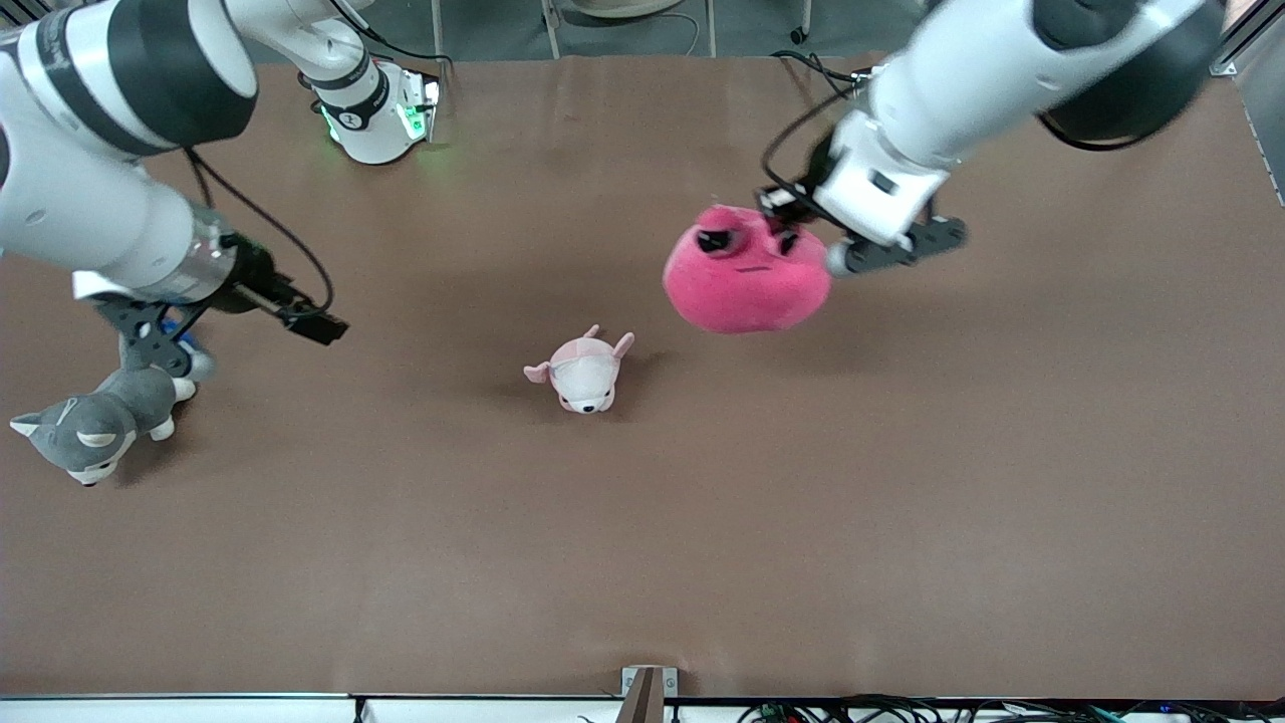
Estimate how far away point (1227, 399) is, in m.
1.09
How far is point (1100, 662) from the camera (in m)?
0.96
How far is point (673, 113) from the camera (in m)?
1.32
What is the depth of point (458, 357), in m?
1.15
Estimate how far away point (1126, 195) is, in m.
1.24
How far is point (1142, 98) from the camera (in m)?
0.42
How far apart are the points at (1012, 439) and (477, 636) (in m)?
0.90
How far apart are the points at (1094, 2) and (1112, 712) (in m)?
1.01
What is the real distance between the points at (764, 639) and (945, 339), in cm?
59.0
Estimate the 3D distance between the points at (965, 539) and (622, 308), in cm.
66.9
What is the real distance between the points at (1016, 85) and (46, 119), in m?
0.61
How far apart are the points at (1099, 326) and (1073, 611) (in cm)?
48.6
